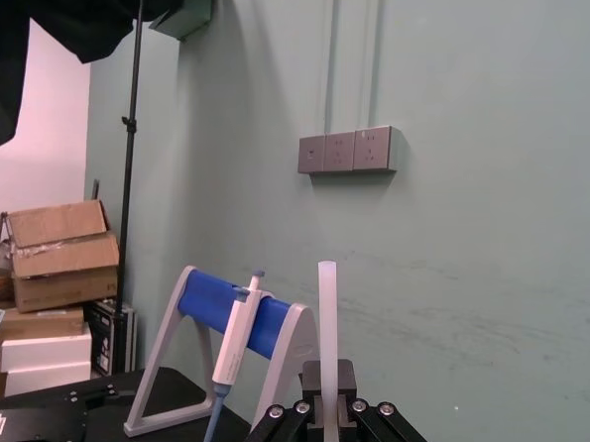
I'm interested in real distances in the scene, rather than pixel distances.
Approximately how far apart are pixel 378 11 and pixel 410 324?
2.193 feet

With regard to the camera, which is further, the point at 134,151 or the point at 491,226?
the point at 134,151

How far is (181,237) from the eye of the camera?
145.9 cm

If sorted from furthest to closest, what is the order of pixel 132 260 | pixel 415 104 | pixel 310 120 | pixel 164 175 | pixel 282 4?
pixel 132 260 > pixel 164 175 > pixel 282 4 > pixel 310 120 > pixel 415 104

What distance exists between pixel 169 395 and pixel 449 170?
69.3 centimetres

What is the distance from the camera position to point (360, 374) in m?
0.83

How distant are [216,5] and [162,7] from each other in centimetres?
18.0

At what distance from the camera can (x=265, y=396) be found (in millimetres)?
438

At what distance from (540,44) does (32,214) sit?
186.1cm

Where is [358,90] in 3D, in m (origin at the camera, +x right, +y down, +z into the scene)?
(0.143, -0.293, 0.882)

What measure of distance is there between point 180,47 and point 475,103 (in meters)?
1.23

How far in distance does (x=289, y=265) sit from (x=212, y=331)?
0.38 meters

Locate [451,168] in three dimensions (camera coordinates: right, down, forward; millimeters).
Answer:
(288, -95, 712)

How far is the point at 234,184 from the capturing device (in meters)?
1.22

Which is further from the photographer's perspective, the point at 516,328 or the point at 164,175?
the point at 164,175

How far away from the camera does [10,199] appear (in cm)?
230.1

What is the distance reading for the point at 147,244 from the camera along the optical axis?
5.527 feet

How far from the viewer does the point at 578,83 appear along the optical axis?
22.70 inches

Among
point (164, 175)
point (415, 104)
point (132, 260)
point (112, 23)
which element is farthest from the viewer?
point (132, 260)

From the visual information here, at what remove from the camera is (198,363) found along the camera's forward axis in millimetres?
1367

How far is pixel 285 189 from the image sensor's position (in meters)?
1.04

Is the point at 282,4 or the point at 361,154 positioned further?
the point at 282,4

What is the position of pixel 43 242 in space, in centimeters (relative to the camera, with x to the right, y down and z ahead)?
(-107.0, 9.1, 166.7)
